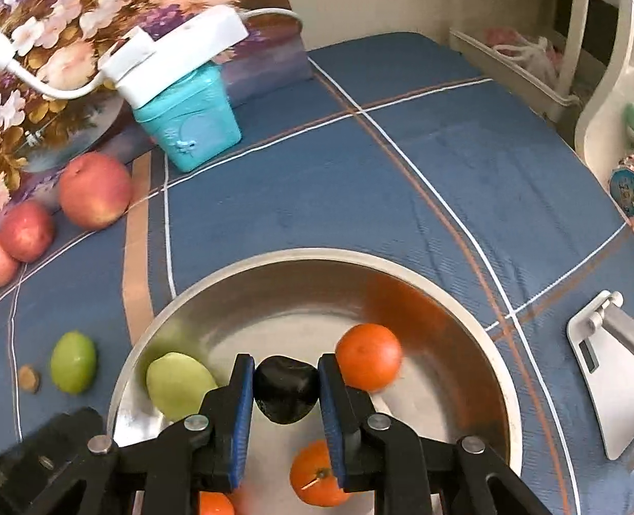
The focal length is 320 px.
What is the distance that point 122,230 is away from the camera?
24.6 cm

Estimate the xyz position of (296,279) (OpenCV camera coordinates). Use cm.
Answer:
(-1.1, 1.2, 17.8)

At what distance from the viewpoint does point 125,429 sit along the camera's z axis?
0.466 feet

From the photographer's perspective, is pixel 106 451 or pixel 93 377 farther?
pixel 93 377

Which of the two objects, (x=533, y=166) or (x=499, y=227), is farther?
(x=533, y=166)

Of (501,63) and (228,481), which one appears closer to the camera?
(228,481)

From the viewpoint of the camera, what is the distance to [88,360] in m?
0.176

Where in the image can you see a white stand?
(628, 372)

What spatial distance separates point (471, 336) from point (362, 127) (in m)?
0.197

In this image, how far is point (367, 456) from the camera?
0.067 meters

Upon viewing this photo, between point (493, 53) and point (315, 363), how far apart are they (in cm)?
43.1

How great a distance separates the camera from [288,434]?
156mm

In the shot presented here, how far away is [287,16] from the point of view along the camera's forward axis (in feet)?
0.817

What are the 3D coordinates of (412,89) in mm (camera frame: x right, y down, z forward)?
(102, -174, 283)

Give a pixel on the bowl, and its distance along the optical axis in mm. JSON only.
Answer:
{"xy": [460, 313], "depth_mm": 144}

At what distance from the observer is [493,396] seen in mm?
126

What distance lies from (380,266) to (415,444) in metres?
0.106

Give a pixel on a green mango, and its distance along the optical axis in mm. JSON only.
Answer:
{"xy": [179, 384], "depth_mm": 146}

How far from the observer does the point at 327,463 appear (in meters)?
0.122

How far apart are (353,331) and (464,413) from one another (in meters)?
0.076
